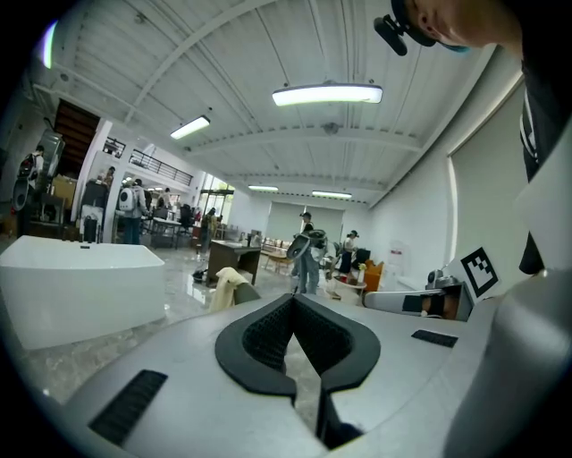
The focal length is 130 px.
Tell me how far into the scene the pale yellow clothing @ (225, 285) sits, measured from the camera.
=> 610 mm.
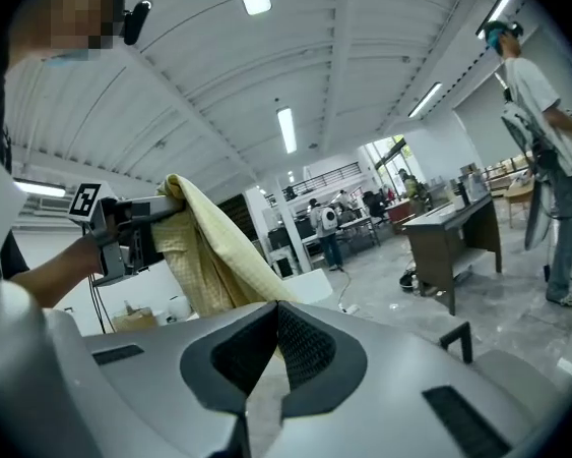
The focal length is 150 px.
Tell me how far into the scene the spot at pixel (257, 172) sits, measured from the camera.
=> 3869 mm.
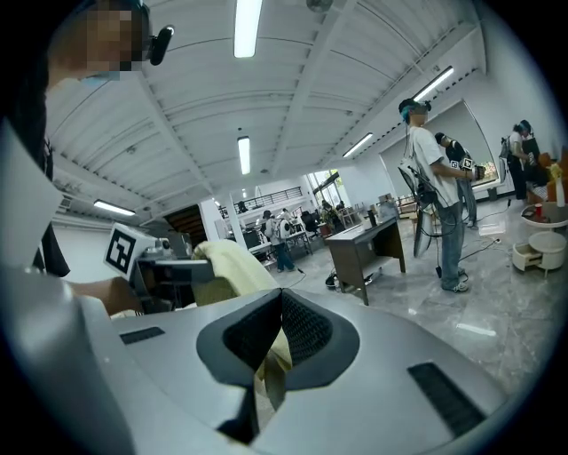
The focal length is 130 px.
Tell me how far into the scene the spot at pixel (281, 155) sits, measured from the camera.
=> 3007 mm.
